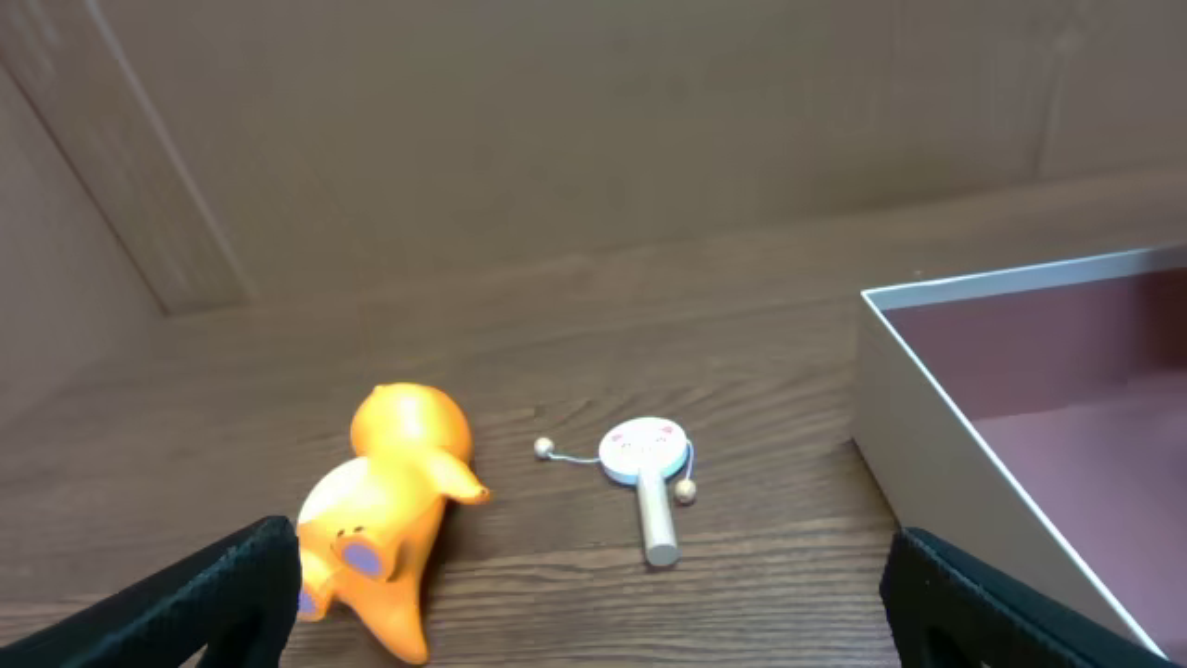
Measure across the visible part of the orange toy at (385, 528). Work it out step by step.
True span ≈ 11.3 cm
Edge pixels: (355, 610), (438, 389)
Span in pixels = sqrt((438 - 355)^2 + (610 - 389)^2) = 236 px
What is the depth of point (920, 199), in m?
0.573
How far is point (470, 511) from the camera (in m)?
0.335
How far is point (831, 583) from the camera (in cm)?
25.8
